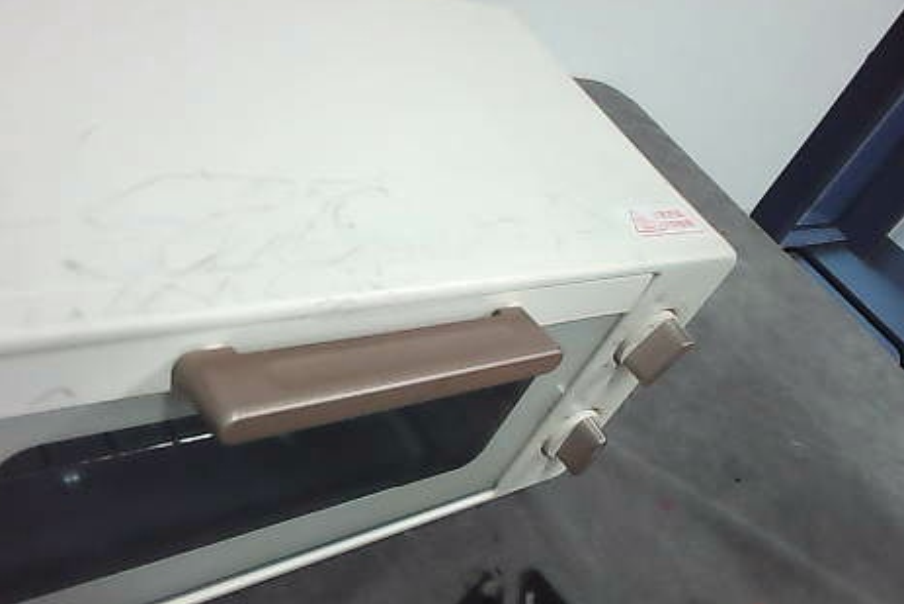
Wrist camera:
Find an oven. Give the pixel, then the depth in centimeters.
(264, 268), 25.4 centimeters
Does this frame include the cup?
nope
